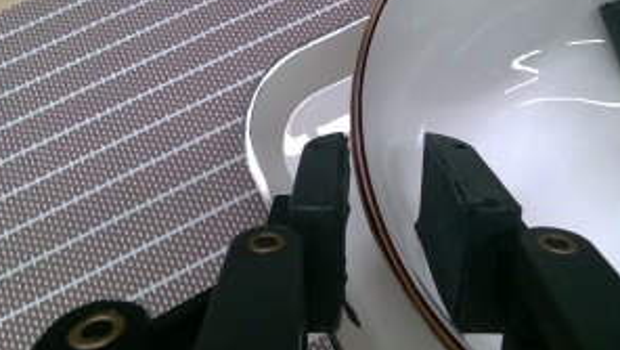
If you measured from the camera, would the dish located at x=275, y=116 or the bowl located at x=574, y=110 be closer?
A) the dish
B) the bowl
B
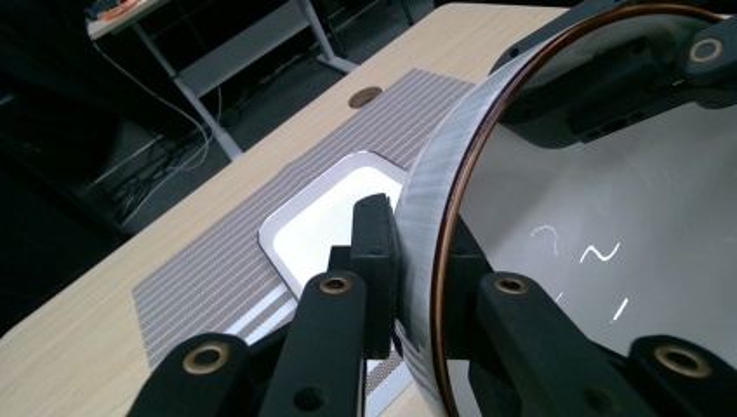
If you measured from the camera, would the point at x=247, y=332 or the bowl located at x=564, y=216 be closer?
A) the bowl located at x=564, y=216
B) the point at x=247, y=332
A
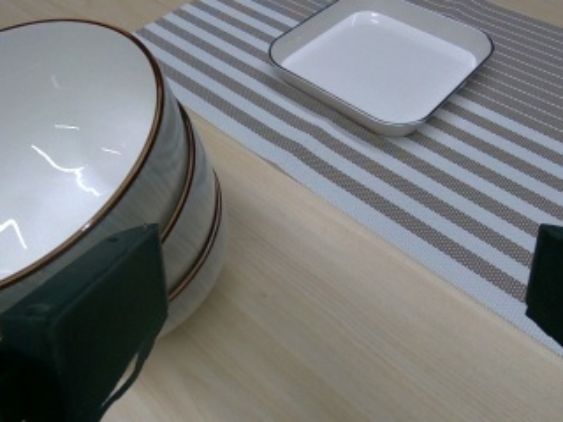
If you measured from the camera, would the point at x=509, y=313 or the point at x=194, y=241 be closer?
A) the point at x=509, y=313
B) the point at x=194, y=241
B
